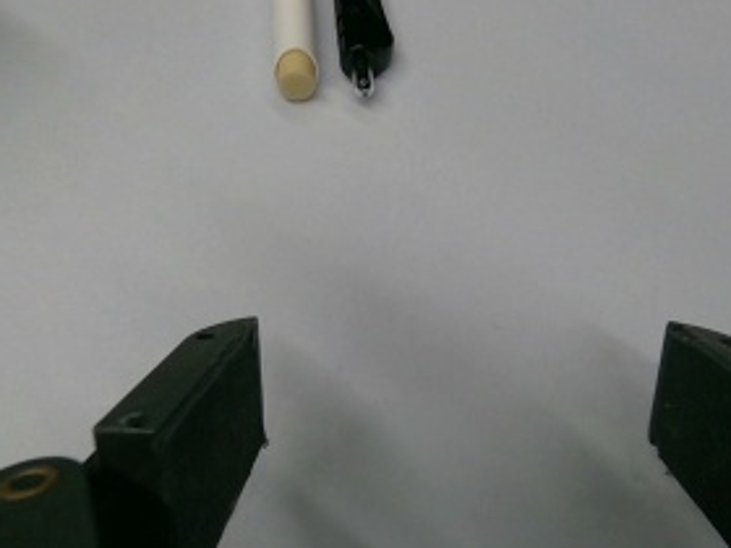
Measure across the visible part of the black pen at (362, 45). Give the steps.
Physical size ≈ 1.6 cm
Opposite edges: (338, 47), (392, 43)
Apparent size = √((392 - 338)² + (47 - 43)²) = 54 px
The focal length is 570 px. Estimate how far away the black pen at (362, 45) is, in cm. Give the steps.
Distance = focal length × physical size / apparent size = 570 × 1.6 / 54 = 16.9 cm
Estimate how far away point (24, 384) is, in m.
0.122
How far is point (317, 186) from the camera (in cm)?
14.8
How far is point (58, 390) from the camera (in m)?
0.121
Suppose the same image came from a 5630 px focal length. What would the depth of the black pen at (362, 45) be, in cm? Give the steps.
Distance = focal length × physical size / apparent size = 5630 × 1.6 / 54 = 166.8 cm
